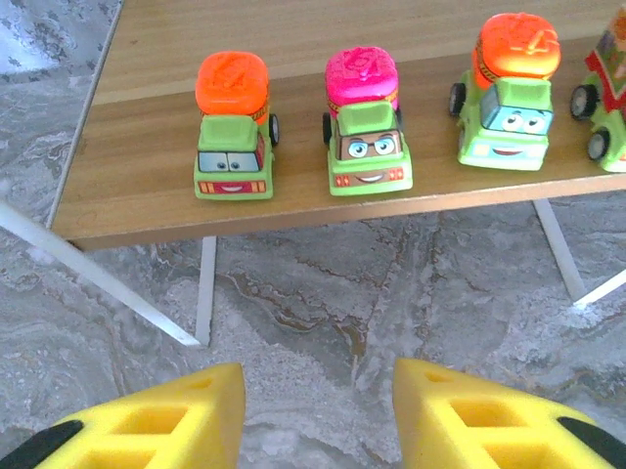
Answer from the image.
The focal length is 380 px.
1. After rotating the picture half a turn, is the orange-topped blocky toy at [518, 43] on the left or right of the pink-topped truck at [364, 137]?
left
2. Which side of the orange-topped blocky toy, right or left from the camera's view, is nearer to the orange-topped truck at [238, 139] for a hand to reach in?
left
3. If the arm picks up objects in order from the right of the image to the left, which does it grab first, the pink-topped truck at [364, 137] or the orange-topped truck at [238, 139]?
the pink-topped truck
